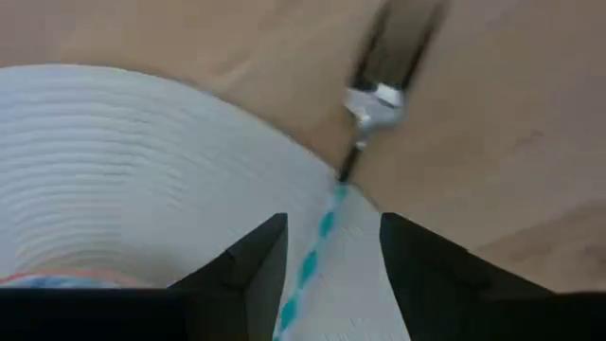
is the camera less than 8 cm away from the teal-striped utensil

No.

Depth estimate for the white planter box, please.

No white planter box visible.

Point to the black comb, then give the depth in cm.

Not in the image.

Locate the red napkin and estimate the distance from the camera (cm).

Not found.

